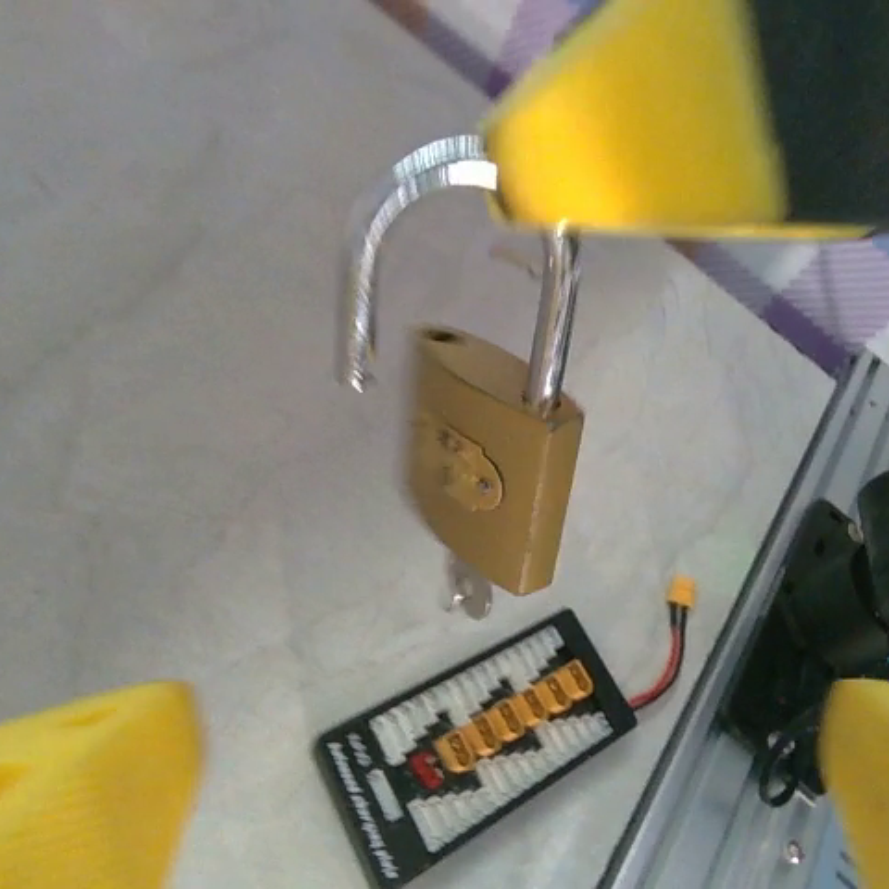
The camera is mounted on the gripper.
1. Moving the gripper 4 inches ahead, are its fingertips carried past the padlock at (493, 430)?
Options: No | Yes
Yes
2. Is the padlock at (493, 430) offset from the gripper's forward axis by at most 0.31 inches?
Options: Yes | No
No
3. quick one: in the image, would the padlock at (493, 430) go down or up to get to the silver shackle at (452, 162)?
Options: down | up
up
